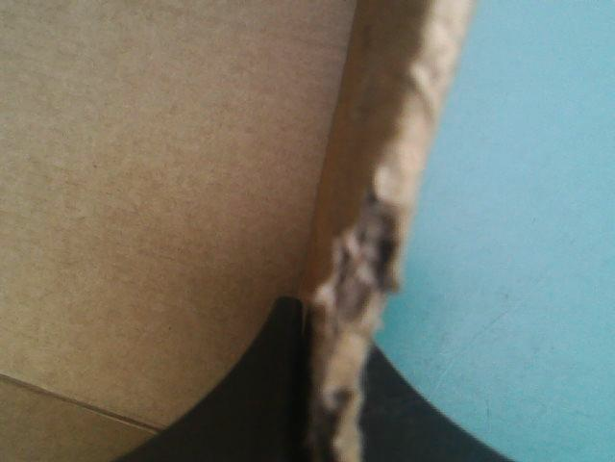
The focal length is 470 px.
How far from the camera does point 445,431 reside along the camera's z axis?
6.7cm

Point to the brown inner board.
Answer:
[162, 173]

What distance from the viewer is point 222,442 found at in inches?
2.47

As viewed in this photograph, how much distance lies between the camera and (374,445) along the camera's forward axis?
0.063 meters

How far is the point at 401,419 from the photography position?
71 millimetres

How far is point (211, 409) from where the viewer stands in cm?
7.2

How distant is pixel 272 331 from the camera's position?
9.9cm

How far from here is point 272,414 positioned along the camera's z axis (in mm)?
71

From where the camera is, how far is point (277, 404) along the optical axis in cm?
7.4

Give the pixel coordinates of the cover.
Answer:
(384, 192)
